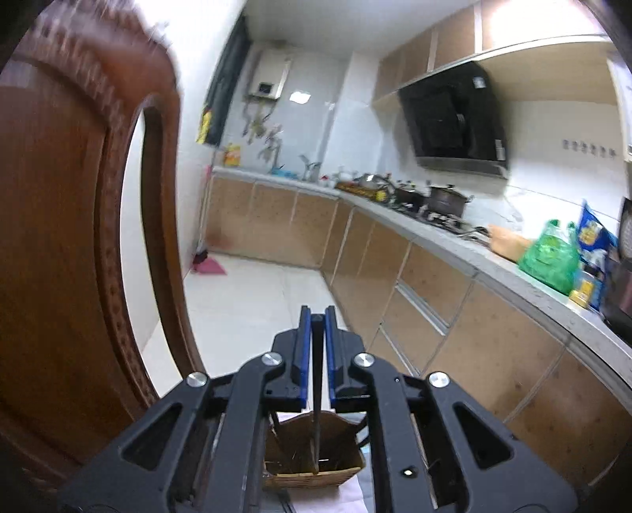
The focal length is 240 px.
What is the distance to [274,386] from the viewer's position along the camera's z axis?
67mm

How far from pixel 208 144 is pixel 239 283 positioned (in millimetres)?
1082

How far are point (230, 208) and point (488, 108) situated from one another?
2061 millimetres

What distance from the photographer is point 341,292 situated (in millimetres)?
1770

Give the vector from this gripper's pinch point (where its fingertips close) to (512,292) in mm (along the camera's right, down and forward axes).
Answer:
(548, 84, 379)

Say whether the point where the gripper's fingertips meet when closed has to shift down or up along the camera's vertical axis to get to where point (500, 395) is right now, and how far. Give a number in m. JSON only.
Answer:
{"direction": "down", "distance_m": 0.377}

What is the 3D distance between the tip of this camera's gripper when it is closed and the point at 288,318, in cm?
145.7

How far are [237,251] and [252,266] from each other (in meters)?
0.239

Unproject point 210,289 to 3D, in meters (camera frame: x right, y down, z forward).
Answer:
(-0.741, 0.276, 1.562)

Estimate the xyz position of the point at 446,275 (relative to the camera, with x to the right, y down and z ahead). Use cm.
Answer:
(47.7, 9.3, 79.8)

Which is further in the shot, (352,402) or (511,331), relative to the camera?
(511,331)

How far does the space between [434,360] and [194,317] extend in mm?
1235

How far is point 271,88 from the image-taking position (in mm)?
2068

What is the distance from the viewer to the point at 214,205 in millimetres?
1999

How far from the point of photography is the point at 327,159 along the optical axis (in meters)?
2.220

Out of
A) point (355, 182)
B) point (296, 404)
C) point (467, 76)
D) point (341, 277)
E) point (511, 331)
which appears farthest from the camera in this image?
point (355, 182)

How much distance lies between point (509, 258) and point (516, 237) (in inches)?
3.48

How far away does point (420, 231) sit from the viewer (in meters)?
0.971

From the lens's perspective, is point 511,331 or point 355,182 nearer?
point 511,331

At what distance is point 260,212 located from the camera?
6.863ft

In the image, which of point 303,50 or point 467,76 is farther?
point 303,50

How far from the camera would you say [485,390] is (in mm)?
503

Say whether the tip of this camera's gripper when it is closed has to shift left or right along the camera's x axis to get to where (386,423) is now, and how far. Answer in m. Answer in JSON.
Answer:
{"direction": "right", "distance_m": 0.018}

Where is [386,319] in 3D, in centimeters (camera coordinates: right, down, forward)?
(34.4, 34.6, 114.0)

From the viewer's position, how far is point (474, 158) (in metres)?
1.156

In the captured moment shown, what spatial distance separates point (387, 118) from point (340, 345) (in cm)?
256.5

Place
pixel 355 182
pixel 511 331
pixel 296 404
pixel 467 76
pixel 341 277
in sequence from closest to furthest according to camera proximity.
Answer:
pixel 296 404, pixel 511 331, pixel 467 76, pixel 341 277, pixel 355 182
